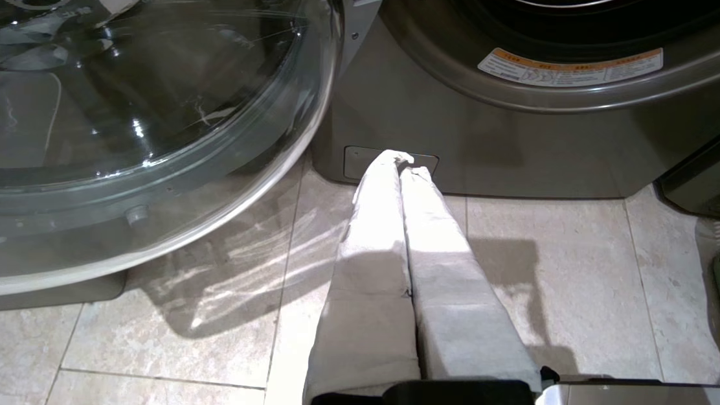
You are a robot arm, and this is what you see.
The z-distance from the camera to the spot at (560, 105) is 0.586m.
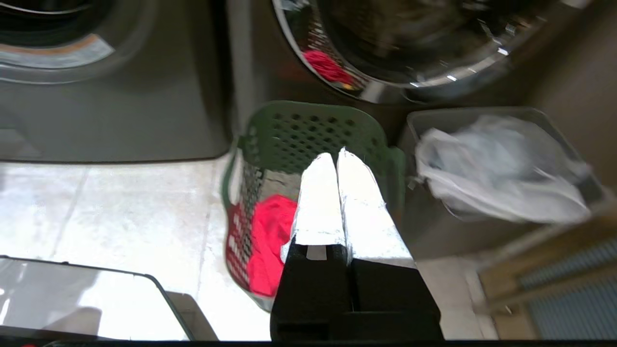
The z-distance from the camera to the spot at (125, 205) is 0.788m.
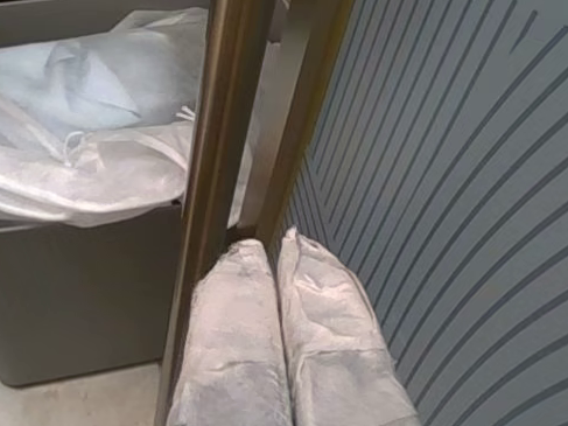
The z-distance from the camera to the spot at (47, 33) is 0.722m.
